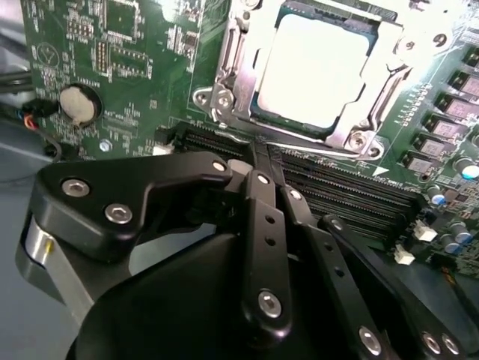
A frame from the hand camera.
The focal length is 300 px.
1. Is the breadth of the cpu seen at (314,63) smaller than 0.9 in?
No.
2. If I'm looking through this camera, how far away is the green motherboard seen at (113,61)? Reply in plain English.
Its depth is about 6.0 in.
